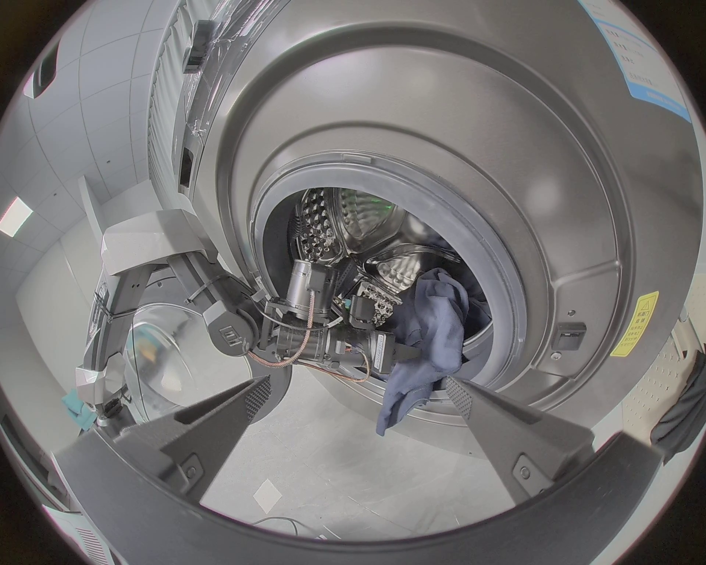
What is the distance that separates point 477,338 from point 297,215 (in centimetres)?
28.8

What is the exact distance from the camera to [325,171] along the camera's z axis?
113 millimetres

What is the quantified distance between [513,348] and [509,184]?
11.1cm

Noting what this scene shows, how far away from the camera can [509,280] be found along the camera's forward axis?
0.088m

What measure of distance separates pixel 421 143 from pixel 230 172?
203mm

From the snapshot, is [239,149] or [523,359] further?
[239,149]

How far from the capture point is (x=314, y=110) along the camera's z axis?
9.3cm

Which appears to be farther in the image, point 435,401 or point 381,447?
point 381,447

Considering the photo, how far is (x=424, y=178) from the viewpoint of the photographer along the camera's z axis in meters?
0.087

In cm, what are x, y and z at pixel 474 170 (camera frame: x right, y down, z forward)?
(5.8, -5.3, 7.4)

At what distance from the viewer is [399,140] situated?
3.30 inches

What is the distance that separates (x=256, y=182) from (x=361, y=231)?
366 mm

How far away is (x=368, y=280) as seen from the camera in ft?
1.917

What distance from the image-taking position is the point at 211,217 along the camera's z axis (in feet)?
0.853

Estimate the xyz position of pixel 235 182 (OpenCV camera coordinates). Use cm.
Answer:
(-13.4, -11.3, 18.2)

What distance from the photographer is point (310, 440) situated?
0.512 m

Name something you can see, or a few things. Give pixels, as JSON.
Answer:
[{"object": "blue garment", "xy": [434, 324]}, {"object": "laundry basket", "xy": [654, 376]}]

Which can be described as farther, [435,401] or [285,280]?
[285,280]
